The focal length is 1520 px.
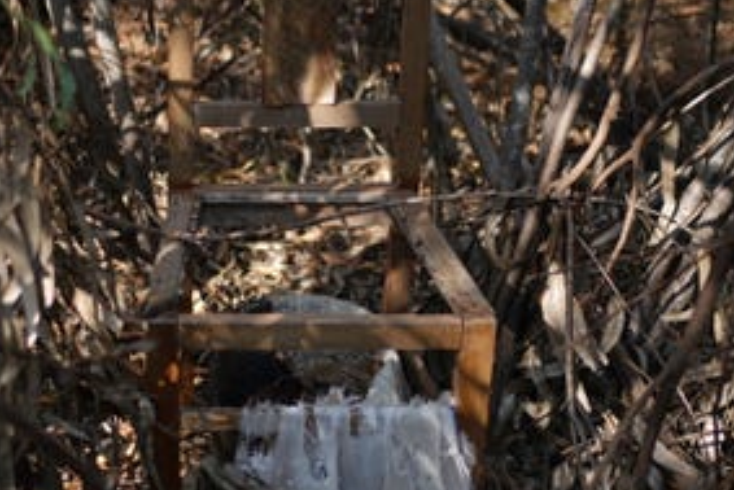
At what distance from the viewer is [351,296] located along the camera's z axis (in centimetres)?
314

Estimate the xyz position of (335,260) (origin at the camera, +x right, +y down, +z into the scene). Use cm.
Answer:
(-7, 3, 330)

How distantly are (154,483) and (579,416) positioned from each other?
2.29ft

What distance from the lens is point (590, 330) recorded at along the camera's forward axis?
2.38m

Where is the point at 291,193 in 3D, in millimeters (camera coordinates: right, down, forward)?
(-127, -87, 2552)

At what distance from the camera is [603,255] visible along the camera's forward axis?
8.38 feet

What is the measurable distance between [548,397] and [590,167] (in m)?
0.39

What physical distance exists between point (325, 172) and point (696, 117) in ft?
2.90

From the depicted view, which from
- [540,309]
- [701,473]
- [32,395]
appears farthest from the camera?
[540,309]

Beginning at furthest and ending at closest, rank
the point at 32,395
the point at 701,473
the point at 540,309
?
the point at 540,309, the point at 701,473, the point at 32,395

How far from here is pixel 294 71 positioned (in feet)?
8.23

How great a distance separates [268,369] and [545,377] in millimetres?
467

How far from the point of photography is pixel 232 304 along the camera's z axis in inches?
121

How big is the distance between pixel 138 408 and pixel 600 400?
0.96 m

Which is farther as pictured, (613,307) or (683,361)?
(613,307)

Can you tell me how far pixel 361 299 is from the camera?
3118 millimetres

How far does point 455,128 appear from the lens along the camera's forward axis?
3881mm

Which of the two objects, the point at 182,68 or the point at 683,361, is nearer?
the point at 683,361

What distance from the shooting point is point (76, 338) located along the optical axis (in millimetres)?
1948

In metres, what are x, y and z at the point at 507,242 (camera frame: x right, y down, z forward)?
(0.24, 0.00, 2.59)

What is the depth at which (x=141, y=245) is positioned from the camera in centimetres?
280

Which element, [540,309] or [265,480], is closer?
[265,480]

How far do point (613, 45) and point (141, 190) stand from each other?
1.53 m
